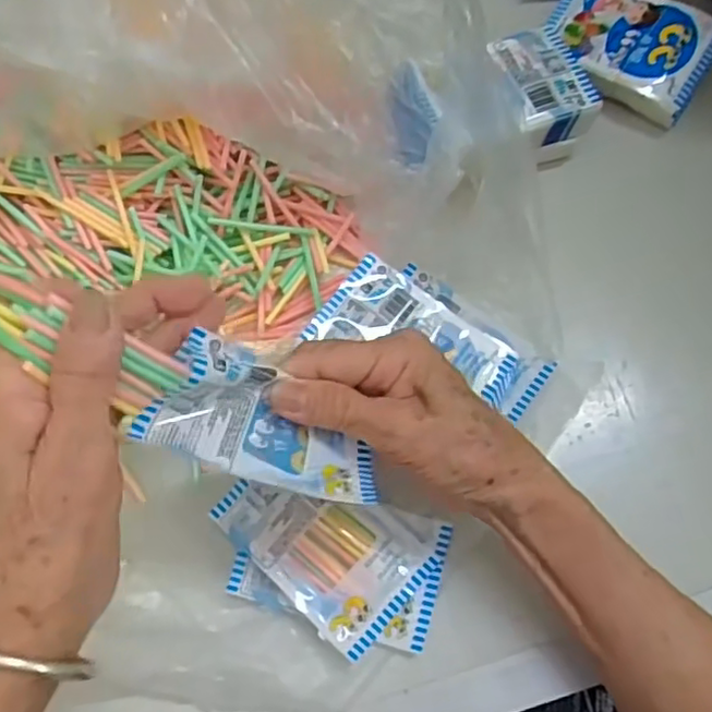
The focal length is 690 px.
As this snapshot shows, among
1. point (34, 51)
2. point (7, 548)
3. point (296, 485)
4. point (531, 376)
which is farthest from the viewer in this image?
point (531, 376)

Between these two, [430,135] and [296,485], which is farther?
[430,135]

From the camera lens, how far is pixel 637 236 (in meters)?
0.537

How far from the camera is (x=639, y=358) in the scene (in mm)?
477

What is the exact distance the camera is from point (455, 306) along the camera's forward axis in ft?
1.333

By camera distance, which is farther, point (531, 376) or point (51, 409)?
point (531, 376)

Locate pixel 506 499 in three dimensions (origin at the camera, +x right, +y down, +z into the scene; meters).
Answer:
(0.065, 0.062, 0.300)

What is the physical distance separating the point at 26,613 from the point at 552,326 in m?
0.290

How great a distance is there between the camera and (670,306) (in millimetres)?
482

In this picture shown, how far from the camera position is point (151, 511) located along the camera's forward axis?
0.385 m

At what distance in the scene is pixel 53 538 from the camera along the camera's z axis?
22.3 centimetres

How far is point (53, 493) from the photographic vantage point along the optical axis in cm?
22.5

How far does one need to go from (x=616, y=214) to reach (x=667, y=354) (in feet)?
0.479

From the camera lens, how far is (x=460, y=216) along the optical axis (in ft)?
1.290

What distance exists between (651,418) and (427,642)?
20.8 centimetres

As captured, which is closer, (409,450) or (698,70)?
(409,450)

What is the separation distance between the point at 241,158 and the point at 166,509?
211mm

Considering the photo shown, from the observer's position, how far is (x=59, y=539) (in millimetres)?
224

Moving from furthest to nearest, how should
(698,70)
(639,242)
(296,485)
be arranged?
(639,242)
(698,70)
(296,485)

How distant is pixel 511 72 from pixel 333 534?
0.293m

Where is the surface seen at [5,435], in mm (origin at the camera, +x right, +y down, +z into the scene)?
(-115, 26, 229)

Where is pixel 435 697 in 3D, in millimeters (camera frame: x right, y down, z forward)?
(40, 170, 348)

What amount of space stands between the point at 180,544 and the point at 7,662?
155 mm
